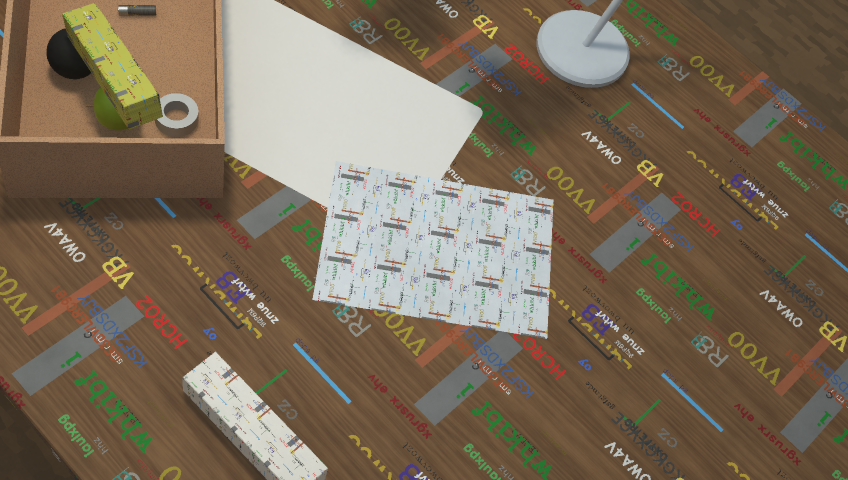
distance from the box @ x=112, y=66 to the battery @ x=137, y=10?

22 cm

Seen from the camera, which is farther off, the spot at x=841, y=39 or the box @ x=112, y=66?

The spot at x=841, y=39

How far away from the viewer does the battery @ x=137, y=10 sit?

157 cm

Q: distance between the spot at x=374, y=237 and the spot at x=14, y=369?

46 cm

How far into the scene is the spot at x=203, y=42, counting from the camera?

157 cm

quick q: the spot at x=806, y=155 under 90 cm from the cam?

No

